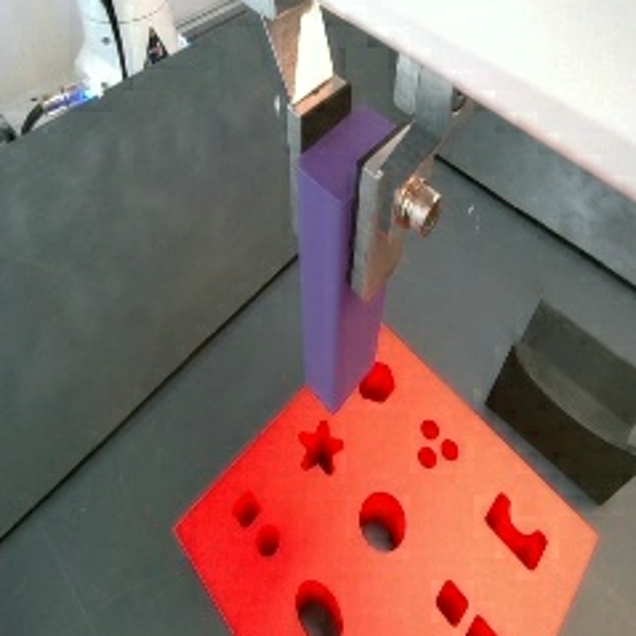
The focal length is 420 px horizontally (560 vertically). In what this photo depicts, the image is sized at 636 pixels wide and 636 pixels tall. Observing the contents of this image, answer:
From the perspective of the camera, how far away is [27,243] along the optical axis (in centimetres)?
34.8

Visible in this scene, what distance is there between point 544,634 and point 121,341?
39.0 cm

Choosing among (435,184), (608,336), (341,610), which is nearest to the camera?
(341,610)

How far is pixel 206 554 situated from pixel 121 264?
0.718ft

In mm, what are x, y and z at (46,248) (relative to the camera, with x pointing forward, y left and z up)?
(356, 234, 45)

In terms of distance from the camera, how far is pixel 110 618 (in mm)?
324

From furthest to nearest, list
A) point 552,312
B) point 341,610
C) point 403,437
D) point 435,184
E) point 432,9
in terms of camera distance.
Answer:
1. point 435,184
2. point 552,312
3. point 403,437
4. point 341,610
5. point 432,9

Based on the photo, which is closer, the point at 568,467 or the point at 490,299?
the point at 568,467

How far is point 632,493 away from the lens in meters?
0.38

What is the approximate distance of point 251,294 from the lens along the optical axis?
48.2cm

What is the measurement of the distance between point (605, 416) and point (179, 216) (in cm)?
44.8

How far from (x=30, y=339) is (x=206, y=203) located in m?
0.19

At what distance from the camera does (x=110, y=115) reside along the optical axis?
38.5 cm

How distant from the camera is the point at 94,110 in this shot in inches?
14.83

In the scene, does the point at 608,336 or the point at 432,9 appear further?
the point at 608,336

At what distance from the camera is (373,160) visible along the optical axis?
117 mm

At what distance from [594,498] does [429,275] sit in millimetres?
241

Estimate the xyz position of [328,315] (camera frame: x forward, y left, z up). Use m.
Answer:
(0.160, -0.004, 0.001)

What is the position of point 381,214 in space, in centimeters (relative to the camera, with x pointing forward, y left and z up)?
(11.9, -1.8, 2.2)

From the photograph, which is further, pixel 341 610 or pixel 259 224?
pixel 259 224

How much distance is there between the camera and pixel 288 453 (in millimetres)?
340

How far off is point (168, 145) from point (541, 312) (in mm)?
406

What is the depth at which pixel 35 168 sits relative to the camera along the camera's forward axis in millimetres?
348
